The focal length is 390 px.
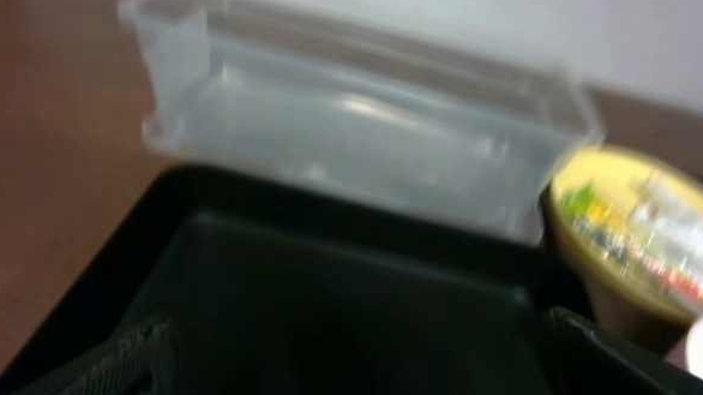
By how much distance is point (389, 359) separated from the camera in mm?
224

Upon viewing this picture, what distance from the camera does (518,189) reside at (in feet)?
0.923

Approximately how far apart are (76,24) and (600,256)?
55.4cm

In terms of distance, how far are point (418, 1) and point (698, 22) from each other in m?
0.354

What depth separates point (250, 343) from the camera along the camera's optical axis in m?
0.216

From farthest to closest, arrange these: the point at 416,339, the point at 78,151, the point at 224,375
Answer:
1. the point at 78,151
2. the point at 416,339
3. the point at 224,375

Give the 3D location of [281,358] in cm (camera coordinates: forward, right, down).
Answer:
(21.3, -3.8, 8.8)

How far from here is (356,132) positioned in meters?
0.276

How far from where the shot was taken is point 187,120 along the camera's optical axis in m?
0.295

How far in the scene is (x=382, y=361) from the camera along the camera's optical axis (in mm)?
222

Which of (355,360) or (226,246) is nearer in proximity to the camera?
(355,360)

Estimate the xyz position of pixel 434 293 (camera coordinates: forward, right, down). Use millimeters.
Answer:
(260, 56, 64)

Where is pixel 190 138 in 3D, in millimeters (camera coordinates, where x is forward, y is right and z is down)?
(308, -128, -47)

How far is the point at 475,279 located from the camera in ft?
0.894

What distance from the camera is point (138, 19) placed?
0.236 meters

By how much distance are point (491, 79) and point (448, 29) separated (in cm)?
20.2

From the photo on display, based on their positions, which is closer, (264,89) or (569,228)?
(264,89)

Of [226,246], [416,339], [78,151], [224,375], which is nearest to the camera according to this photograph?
[224,375]

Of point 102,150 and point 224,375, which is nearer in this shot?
point 224,375

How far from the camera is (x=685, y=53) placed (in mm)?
509

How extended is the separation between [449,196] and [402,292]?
8.6 cm

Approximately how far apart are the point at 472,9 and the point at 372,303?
1.418 ft

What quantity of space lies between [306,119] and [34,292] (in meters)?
0.189
